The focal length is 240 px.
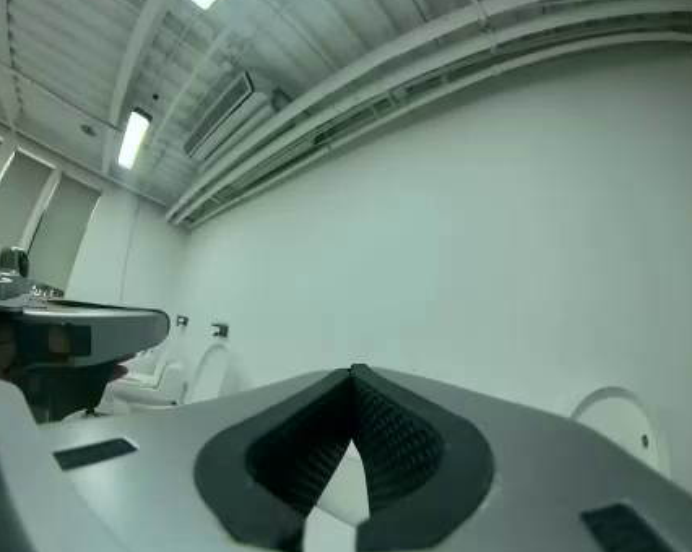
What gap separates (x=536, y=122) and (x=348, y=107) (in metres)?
1.05

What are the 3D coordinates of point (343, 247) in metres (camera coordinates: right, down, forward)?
(-0.014, -0.163, 1.406)

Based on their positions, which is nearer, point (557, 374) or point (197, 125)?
point (557, 374)

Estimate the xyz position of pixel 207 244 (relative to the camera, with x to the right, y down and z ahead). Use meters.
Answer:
(-1.720, -0.362, 2.792)

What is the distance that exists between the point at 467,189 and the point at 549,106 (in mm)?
637

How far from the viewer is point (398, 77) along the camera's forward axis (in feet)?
3.46

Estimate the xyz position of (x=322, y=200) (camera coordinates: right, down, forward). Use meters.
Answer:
(-0.165, -0.521, 1.638)

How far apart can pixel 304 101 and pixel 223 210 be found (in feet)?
6.46

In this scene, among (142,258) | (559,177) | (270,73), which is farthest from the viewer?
(142,258)

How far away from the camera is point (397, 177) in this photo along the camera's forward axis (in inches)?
51.03

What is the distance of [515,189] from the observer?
2.902 feet

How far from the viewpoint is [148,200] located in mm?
2891

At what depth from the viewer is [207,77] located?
1.35m

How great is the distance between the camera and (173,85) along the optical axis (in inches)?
54.36

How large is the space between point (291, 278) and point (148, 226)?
2837 millimetres

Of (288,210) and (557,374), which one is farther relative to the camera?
(288,210)

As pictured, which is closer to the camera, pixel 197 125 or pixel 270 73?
pixel 270 73

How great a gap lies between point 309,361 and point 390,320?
53.7 centimetres

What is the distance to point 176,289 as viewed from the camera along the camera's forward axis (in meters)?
3.14

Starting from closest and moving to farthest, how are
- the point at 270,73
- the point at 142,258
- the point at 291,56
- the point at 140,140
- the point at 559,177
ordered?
the point at 559,177
the point at 291,56
the point at 270,73
the point at 140,140
the point at 142,258

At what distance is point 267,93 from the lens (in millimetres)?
1358

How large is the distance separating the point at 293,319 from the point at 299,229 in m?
0.62

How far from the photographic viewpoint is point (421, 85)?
1.21 meters
